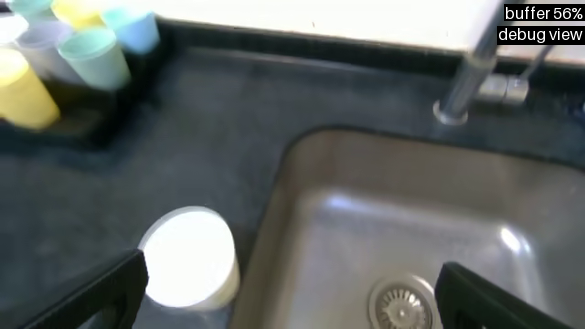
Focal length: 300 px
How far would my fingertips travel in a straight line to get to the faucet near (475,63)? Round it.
0.37m.

